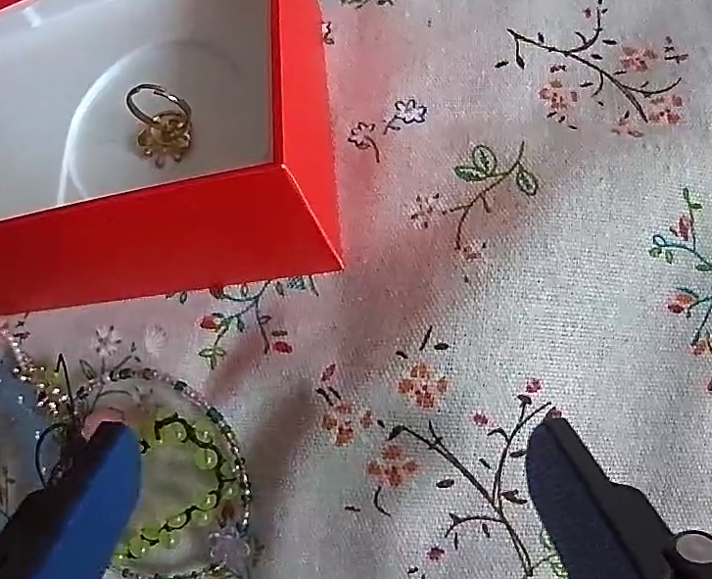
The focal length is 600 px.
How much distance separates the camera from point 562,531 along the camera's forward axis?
0.092 m

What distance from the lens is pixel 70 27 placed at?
0.153 m

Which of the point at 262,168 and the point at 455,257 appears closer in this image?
the point at 262,168

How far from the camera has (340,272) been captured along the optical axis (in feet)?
0.506

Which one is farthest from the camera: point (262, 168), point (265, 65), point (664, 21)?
point (664, 21)

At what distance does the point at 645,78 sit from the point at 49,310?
0.188 meters

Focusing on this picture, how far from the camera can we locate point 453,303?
14.3 centimetres

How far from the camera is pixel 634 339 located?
13.6 cm

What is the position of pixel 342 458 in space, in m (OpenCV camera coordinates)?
(-0.003, 0.040, 0.141)

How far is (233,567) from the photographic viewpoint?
14.1 centimetres

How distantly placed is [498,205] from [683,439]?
75mm

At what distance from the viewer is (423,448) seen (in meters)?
0.138

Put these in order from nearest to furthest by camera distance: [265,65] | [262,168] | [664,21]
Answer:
[262,168] < [265,65] < [664,21]

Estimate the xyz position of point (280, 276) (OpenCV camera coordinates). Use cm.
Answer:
(-2.0, -0.3, 15.7)

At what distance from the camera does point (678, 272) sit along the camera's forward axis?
137 mm

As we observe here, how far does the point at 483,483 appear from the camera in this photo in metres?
0.135

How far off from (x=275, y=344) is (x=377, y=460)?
0.039 meters

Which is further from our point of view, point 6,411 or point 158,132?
point 6,411

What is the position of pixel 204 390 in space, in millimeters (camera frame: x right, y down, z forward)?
(-39, 26, 153)

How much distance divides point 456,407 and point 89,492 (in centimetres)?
8.4

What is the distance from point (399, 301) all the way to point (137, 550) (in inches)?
3.84

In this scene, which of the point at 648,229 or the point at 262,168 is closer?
the point at 262,168
